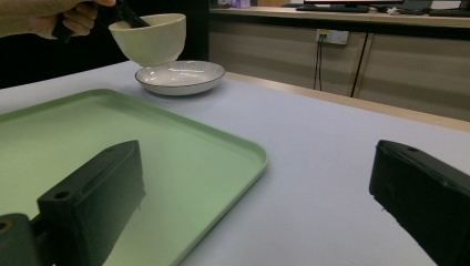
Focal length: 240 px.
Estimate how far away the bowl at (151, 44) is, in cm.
36.0
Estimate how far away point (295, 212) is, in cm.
21.2
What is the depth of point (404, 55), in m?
1.187
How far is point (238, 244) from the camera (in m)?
0.186
